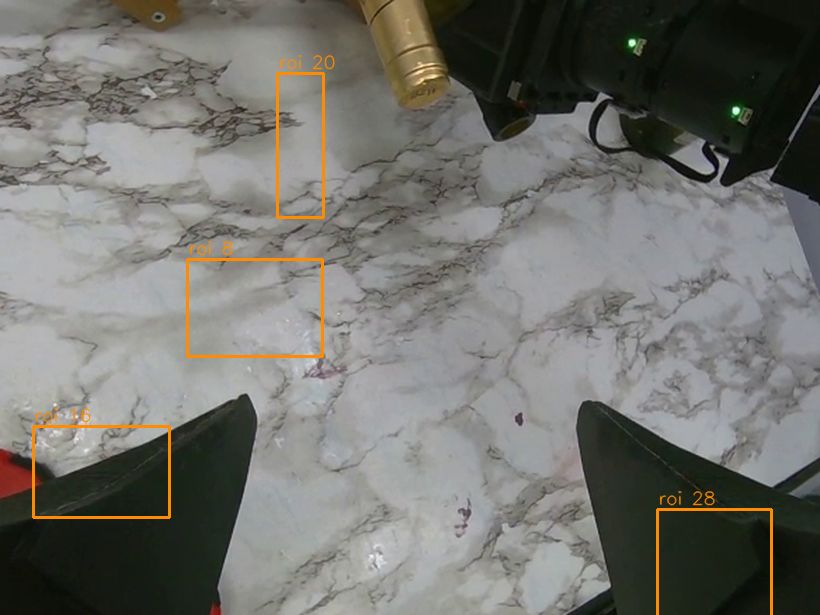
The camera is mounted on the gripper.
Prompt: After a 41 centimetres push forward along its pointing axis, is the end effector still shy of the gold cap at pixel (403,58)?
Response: nope

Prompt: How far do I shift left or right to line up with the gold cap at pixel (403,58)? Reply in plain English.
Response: The left/right displacement of the gold cap at pixel (403,58) relative to the tool tip is 1 centimetre to the left.

